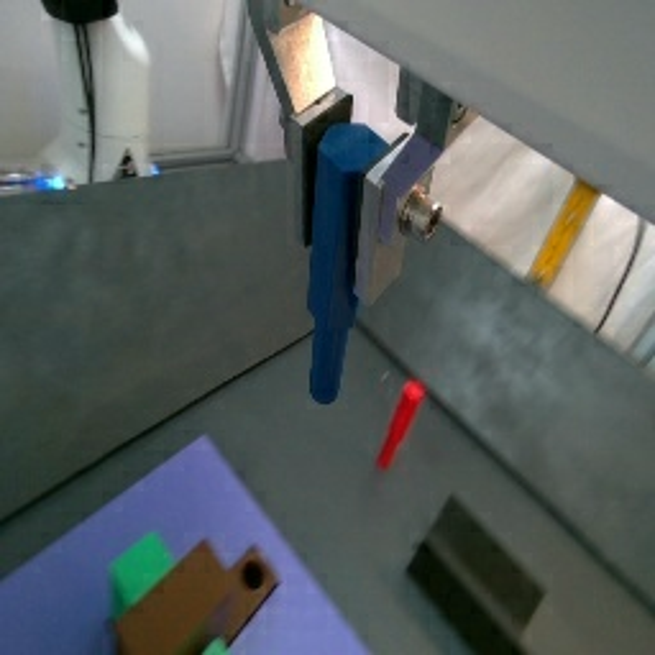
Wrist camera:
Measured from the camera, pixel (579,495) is 55 cm away.
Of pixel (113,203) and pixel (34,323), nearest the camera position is pixel (34,323).
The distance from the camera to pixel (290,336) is 61 cm.
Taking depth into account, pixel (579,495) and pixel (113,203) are 65 cm apart.
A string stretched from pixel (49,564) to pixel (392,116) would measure 71 cm.
